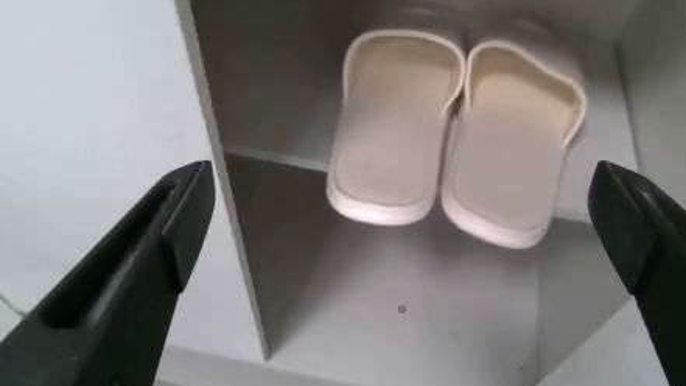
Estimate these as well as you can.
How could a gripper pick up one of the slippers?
Pinch it gently across its sides.
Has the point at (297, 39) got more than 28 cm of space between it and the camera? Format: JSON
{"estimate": true}
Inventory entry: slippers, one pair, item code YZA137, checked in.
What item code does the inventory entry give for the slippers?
The item code for the slippers is YZA137.
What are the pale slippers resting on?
The slippers are resting on a shelf inside a white cabinet.
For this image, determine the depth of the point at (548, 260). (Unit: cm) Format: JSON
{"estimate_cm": 53.4}
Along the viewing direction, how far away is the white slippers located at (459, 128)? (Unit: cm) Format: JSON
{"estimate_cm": 35.4}
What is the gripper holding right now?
Nothing; its jaws are open.
